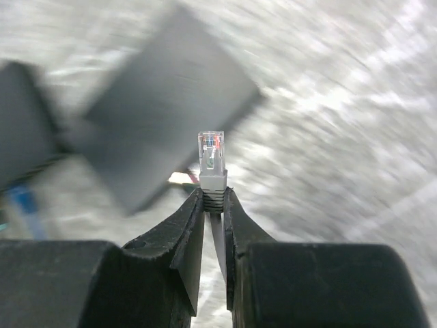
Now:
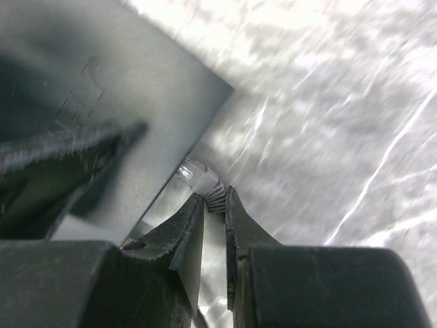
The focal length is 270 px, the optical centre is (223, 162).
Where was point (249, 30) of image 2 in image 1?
out of view
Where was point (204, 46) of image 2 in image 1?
out of view
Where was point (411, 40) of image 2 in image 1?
out of view
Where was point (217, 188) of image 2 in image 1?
moved
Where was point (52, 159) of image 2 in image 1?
moved
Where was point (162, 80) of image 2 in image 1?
out of view
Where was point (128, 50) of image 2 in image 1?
out of view
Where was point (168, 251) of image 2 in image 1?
on the gripper
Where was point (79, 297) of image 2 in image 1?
on the gripper
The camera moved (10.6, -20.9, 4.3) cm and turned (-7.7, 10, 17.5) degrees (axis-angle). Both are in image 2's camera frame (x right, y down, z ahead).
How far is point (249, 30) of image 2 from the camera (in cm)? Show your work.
In image 1: out of view, so can't triangulate
Depth ~ 13.2 cm
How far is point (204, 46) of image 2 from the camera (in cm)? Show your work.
In image 1: out of view, so can't triangulate
Depth ~ 13.3 cm
